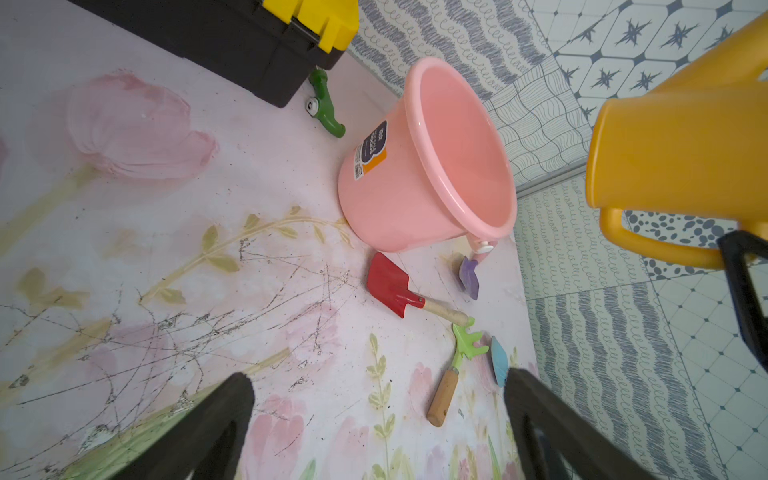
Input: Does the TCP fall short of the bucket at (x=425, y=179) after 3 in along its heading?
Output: yep
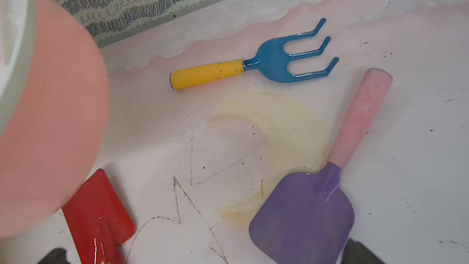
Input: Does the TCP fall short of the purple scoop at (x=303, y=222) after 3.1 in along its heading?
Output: yep
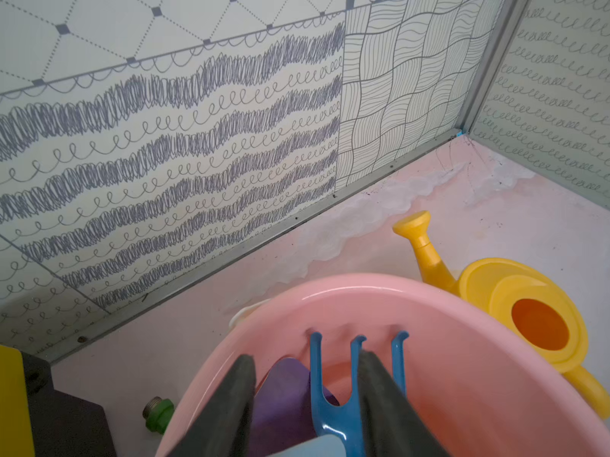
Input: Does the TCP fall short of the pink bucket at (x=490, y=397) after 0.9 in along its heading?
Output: yep
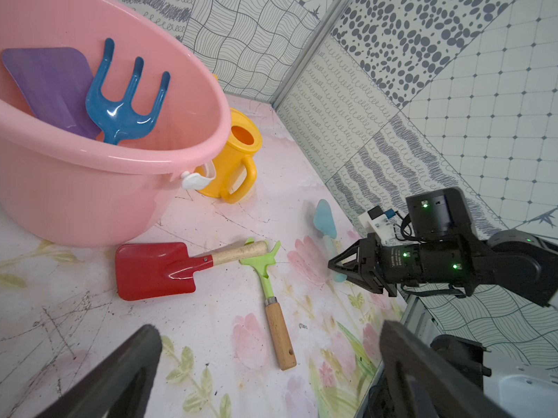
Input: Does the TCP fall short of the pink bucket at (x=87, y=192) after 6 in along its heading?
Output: nope
